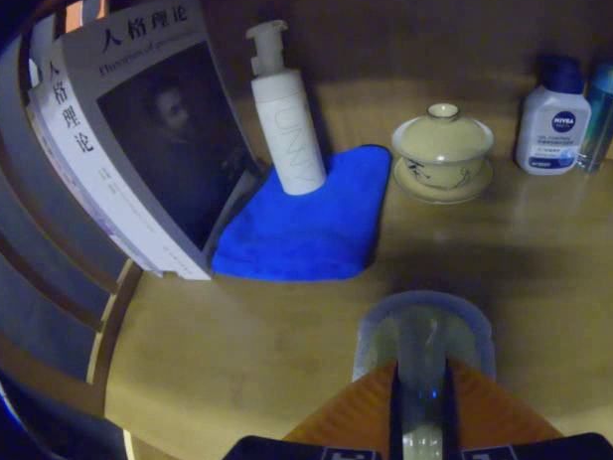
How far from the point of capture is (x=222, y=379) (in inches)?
8.02

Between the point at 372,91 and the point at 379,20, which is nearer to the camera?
the point at 379,20

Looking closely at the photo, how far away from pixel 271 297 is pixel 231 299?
1.47 inches

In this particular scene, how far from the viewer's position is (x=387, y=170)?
290 mm

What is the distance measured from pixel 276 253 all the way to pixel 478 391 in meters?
0.179

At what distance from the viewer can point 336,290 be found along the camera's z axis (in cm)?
22.4

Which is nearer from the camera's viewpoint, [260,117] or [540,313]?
[540,313]

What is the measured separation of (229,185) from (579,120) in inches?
12.97

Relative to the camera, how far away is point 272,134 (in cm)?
26.5

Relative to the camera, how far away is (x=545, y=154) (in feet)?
0.701

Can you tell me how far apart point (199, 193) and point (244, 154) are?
0.093 m

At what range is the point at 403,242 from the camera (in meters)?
0.234

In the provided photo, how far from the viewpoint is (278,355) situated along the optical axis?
8.00 inches

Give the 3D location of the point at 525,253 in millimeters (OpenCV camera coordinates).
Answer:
(155, 20, 190)

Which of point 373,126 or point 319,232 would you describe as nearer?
point 319,232

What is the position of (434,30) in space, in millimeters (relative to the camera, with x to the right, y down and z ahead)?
(82, -185, 192)

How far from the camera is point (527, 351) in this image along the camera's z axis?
14.3cm
